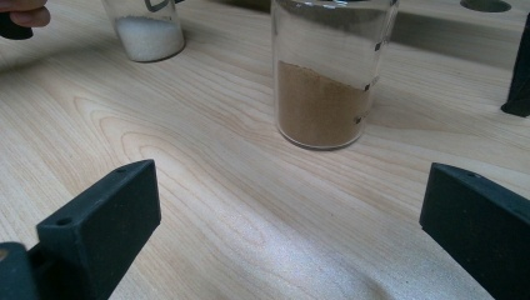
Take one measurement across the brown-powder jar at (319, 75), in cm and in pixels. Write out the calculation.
True size ≈ 4.6 cm
Endpoints: (274, 75), (378, 75)
Apparent size = 378 - 274 = 104 px
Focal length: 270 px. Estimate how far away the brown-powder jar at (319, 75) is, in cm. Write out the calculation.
Depth = focal length * true size / apparent size = 270 * 4.6 / 104 = 11.9 cm
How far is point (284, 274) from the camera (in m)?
0.096
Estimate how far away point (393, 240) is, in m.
0.103
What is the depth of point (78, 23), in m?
0.281
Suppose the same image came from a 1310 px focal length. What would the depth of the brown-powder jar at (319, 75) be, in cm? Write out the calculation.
Depth = focal length * true size / apparent size = 1310 * 4.6 / 104 = 57.9 cm
